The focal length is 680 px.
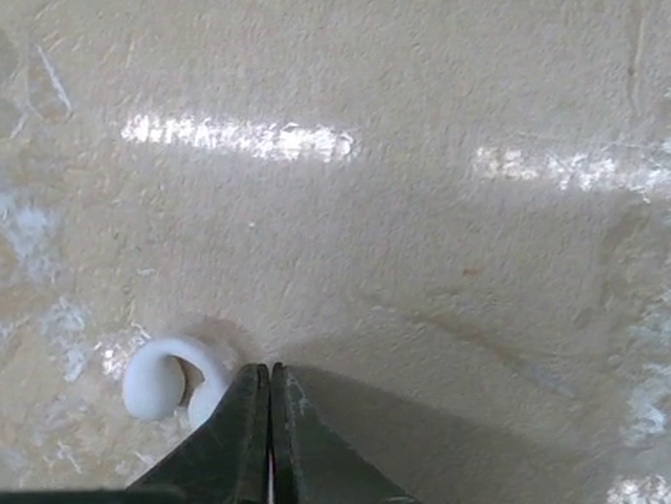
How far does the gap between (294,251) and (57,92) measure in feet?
0.25

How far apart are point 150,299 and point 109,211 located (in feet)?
0.08

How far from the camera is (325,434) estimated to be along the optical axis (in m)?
0.10

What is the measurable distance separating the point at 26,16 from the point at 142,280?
0.07m

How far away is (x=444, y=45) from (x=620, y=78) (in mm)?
33

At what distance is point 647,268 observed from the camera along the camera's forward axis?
13.0cm

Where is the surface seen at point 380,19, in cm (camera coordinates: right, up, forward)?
(0.9, 4.8, 14.4)

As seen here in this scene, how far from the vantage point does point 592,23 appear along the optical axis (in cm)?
13.2

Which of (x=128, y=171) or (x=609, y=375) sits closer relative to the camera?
(x=609, y=375)

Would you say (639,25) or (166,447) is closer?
(639,25)

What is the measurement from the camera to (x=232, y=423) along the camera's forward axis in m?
0.10

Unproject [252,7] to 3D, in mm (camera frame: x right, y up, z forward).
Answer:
(-19, 54, 152)

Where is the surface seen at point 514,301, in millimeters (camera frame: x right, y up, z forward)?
(35, -10, 136)

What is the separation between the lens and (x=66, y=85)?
0.17 meters

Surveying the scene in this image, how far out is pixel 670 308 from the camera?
0.13 meters

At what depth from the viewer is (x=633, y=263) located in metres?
0.13

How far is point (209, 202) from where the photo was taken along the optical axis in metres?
0.16

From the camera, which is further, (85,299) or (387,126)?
(85,299)

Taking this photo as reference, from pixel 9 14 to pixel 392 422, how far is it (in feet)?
0.46

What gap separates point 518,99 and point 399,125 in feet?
0.08

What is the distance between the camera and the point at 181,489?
0.253 feet
